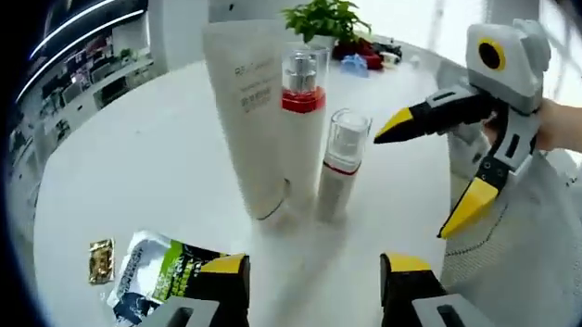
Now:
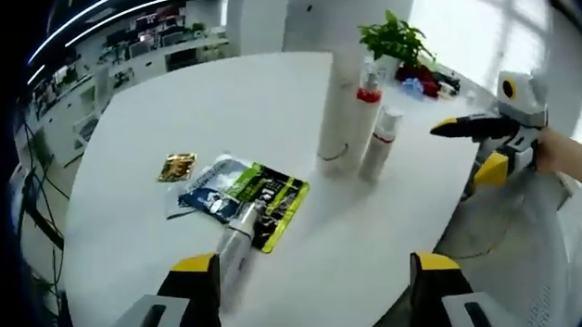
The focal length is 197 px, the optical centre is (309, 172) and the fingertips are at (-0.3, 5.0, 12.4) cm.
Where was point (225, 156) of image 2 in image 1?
[141, 234]
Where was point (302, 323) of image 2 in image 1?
out of view
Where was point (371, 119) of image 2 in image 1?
[317, 133]
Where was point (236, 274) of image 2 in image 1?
out of view
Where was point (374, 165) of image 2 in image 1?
[336, 204]
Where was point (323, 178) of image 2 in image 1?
[270, 237]
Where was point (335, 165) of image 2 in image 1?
[280, 212]
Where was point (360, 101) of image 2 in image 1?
[294, 113]
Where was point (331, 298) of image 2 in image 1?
out of view
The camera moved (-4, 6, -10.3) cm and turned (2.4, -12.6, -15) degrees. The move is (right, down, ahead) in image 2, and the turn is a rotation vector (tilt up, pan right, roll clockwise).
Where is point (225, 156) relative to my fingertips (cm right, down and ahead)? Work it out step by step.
Match in image 1: (141, 234)
Lens distortion: too large to triangulate
Depth ~ 30.7 cm
Right of the camera ~ -14.0 cm
Down from the camera ~ -2.8 cm
From the fingertips = (right, down, depth) - fingertips = (-14.0, -2.8, 30.7) - (-0.3, 5.0, 12.4) = (-13.7, -7.8, 18.3) cm
If I closed now, would that point be between the fingertips? no
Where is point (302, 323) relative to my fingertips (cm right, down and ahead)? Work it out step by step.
Match in image 1: out of view, so can't triangulate
Depth ~ 14.9 cm
Right of the camera ~ -0.7 cm
Down from the camera ~ 14.6 cm
From the fingertips = (right, down, depth) - fingertips = (-0.7, 14.6, 14.9) - (-0.3, 5.0, 12.4) = (-0.4, 9.6, 2.5) cm
If I closed now, would that point be between the fingertips? no
